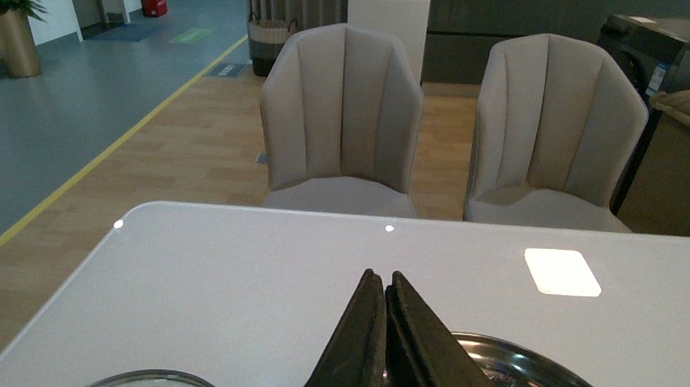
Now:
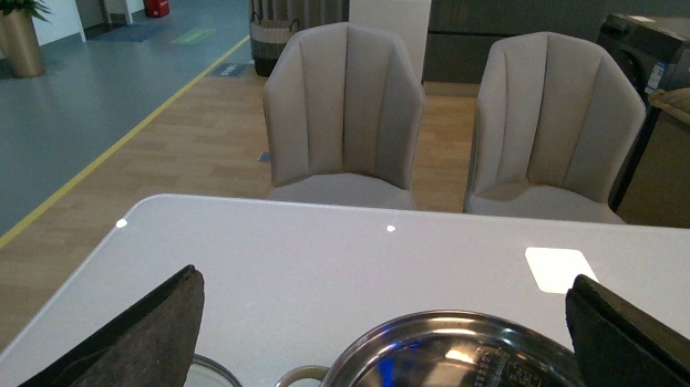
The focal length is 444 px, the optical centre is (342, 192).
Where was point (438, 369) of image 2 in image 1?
out of view
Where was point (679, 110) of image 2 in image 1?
[680, 112]
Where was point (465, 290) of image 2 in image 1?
[467, 302]
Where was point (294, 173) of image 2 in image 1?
[291, 176]
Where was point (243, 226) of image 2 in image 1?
[238, 234]
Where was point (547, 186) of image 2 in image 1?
[548, 189]
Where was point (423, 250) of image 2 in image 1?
[423, 260]
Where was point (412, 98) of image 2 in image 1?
[411, 101]
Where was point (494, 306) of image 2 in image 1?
[497, 320]
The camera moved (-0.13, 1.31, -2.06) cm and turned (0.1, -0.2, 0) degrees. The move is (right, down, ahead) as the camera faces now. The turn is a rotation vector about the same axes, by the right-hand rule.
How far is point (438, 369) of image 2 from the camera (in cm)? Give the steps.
Match in image 1: out of view, so can't triangulate
Depth by eye ≈ 38.8 cm
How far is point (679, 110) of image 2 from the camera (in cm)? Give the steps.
Match in image 1: (680, 112)
Lens distortion: small
With the camera's turn undone = (680, 112) rotated by (-0.1, 0.2, 0) degrees = (682, 113)
Shift in x = 682 − 679 = 3 px, too small to triangulate
Depth by eye ≈ 164.7 cm
